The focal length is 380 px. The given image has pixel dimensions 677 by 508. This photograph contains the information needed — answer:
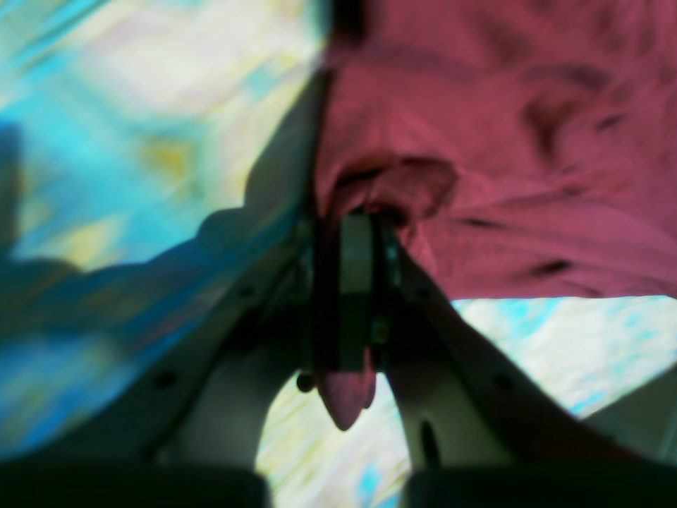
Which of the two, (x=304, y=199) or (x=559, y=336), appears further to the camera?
(x=559, y=336)

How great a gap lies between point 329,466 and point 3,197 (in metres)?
0.149

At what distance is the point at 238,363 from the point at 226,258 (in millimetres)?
48

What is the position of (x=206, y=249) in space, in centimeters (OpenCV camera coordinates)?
(-3.9, -0.1, 11.3)

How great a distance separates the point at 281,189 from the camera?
0.395 feet

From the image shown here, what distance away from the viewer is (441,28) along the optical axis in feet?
0.432

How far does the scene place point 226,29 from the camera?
0.334 feet

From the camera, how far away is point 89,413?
10.9cm

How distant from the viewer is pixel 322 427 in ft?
0.514

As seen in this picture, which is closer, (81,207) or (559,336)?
(81,207)

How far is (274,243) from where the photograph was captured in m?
0.124

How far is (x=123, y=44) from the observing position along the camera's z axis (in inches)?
3.60

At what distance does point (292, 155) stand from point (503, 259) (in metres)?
0.119

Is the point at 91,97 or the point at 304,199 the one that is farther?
the point at 304,199

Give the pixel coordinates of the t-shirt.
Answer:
[521,140]

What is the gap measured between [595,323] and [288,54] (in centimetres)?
30.6

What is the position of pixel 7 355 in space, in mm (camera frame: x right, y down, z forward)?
(-83, 26, 96)

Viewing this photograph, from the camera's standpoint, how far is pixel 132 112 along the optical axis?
96 millimetres
